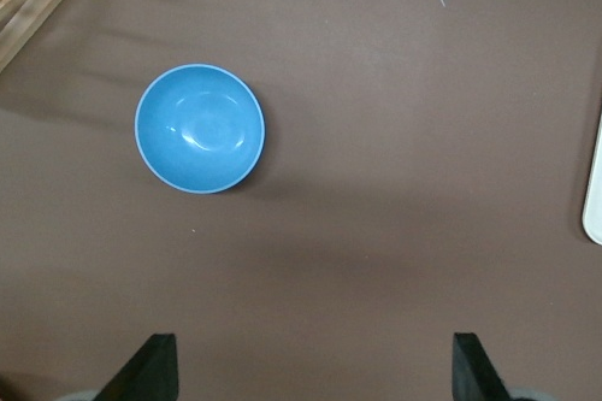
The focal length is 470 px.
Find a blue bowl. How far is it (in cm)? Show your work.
Position in the image: (200, 128)
Edge pixels: (134, 128), (265, 128)
Span in the image = 265 - 134 = 131 px
Actual span ≈ 13.7 cm
Distance from the camera = focal length × actual span / span in the image = 470 × 13.7 / 131 = 49.2 cm
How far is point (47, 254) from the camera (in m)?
0.56
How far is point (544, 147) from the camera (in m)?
0.55
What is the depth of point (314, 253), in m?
0.56
